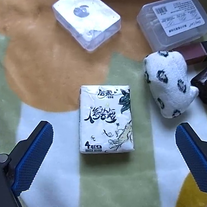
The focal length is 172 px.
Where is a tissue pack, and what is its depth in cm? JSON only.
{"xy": [106, 120], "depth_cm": 14.4}
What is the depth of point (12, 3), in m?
0.210
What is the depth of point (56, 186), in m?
0.127
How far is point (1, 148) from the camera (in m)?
0.142
